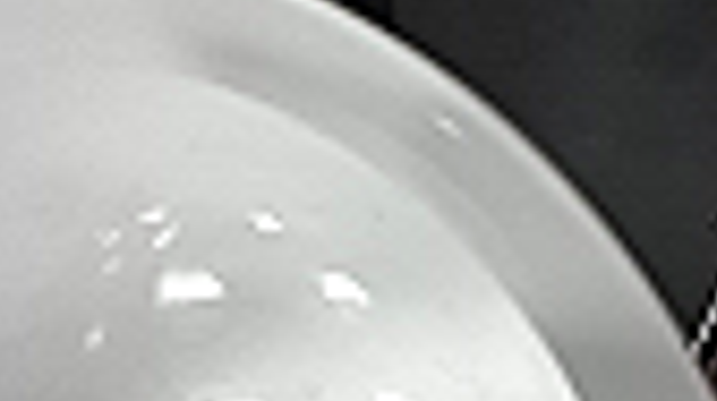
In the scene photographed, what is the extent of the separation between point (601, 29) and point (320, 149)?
30.7 centimetres

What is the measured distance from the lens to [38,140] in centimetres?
16.2

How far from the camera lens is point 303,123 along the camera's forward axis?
14.2 cm

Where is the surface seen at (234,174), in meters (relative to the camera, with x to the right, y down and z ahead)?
(-0.023, -0.005, 0.157)

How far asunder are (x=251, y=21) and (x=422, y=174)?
3.6cm

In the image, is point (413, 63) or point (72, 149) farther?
point (72, 149)

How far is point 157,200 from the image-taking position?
0.17 meters

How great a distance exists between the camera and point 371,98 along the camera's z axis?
0.12 metres

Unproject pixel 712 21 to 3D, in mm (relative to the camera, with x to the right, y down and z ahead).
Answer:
(186, -94, 377)

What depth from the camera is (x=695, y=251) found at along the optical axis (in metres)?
0.37

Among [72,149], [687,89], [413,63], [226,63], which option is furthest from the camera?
[687,89]

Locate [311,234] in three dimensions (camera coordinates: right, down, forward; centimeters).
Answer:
(-0.9, 0.7, 15.7)

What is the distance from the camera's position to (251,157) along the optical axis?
154mm

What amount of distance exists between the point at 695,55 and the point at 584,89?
62 millimetres

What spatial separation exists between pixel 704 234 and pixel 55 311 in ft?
0.99

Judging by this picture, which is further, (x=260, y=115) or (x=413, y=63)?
(x=260, y=115)

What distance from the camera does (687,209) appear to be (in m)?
0.37

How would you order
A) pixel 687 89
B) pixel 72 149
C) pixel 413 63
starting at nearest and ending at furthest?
pixel 413 63
pixel 72 149
pixel 687 89

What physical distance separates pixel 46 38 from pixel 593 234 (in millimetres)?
99

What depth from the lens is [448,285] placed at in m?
0.15

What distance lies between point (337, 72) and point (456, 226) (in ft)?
0.10

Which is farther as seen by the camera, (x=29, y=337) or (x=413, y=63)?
(x=29, y=337)

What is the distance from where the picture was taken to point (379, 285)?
0.503 feet
